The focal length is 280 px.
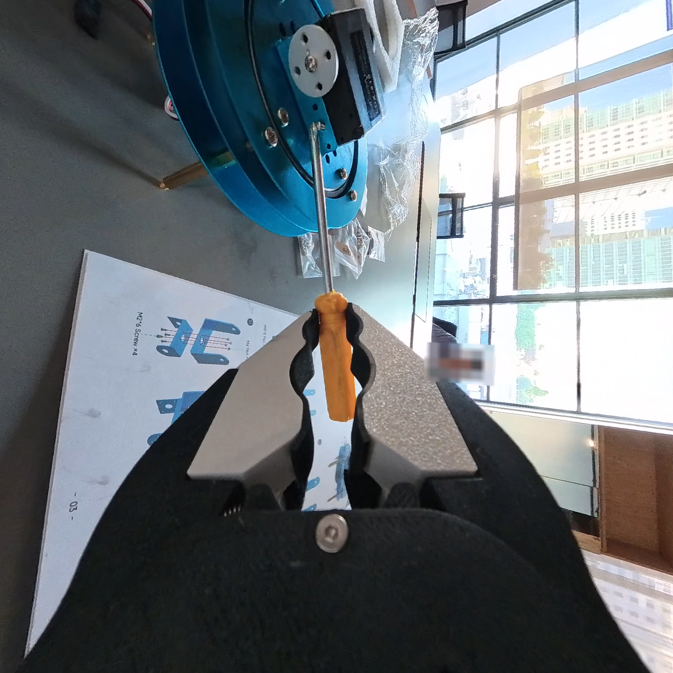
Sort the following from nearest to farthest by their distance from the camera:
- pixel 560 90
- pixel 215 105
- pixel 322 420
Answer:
1. pixel 215 105
2. pixel 322 420
3. pixel 560 90

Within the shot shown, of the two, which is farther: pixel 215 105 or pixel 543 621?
pixel 215 105

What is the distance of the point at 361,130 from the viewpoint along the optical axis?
4.92 inches

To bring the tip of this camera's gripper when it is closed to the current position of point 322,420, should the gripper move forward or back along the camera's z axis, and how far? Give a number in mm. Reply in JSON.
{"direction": "forward", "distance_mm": 113}

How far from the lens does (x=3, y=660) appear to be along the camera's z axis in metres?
0.103

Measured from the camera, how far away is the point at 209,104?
0.101 meters

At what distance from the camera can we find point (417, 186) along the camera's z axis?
1.875 feet

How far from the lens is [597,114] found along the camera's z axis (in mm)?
3036

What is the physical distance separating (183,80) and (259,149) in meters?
0.036

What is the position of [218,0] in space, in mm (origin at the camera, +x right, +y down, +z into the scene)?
(-38, -108, 91)

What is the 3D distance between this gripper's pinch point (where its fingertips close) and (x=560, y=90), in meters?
4.914

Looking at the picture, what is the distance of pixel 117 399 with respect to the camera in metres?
0.130

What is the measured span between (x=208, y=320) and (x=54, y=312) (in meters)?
0.068

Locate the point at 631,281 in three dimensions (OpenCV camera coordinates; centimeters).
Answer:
(282.1, -52.1, 270.0)

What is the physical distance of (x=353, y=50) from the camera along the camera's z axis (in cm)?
11.5

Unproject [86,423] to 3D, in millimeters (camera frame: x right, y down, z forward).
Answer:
(-107, 37, 120)

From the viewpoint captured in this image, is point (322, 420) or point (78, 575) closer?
point (78, 575)

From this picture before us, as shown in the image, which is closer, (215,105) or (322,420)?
(215,105)

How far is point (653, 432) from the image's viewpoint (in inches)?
82.51

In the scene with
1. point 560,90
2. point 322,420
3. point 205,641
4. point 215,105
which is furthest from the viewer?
point 560,90

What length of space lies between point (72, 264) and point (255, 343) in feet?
0.349

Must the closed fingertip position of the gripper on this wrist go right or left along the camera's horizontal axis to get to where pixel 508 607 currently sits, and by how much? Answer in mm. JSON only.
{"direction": "right", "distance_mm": 27}

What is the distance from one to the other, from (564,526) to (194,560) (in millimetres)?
68

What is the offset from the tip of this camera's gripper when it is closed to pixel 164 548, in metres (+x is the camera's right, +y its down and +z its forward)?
(-0.030, 0.052, -0.102)

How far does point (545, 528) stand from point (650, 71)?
498.5cm

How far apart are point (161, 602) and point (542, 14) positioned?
230.23 inches

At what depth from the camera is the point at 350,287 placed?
1.087 feet
